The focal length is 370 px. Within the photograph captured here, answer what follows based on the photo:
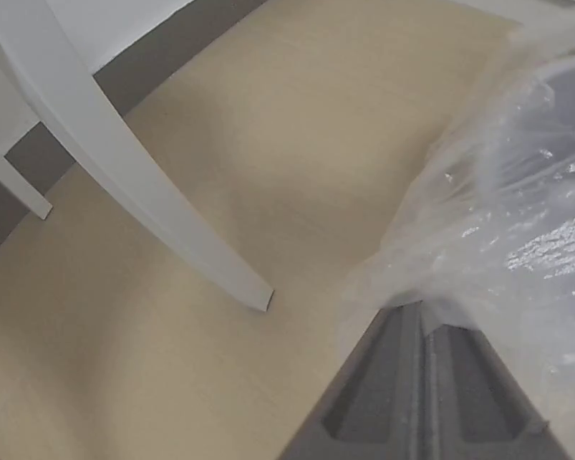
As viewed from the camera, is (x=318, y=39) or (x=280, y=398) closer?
(x=280, y=398)

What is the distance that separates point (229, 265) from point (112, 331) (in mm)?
216

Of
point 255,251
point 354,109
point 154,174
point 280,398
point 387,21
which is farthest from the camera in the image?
point 387,21

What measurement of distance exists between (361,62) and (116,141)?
1.503 feet

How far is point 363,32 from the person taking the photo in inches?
22.53

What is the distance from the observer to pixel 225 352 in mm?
408

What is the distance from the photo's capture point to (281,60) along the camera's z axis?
584 millimetres

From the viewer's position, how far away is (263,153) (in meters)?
0.507

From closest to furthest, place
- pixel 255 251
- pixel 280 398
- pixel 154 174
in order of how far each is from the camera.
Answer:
pixel 154 174 → pixel 280 398 → pixel 255 251

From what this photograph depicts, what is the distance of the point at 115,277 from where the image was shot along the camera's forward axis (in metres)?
0.478

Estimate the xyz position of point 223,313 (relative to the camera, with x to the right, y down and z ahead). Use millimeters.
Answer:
(-70, 90, 426)

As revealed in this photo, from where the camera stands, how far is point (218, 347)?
16.21 inches

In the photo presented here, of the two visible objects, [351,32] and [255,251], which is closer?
[255,251]

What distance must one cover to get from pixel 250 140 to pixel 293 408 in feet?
1.097

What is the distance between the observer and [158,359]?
0.422 meters

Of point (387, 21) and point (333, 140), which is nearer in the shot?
point (333, 140)

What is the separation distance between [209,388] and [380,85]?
44.7 cm

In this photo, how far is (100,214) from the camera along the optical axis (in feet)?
1.727

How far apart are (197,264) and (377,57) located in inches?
17.00

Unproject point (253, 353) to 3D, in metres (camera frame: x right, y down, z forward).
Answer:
(-0.038, 0.126, 0.400)

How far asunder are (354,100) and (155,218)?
0.367m

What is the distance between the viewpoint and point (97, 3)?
18.37 inches

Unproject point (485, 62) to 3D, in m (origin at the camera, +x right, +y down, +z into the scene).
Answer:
(0.304, -0.255, 0.481)
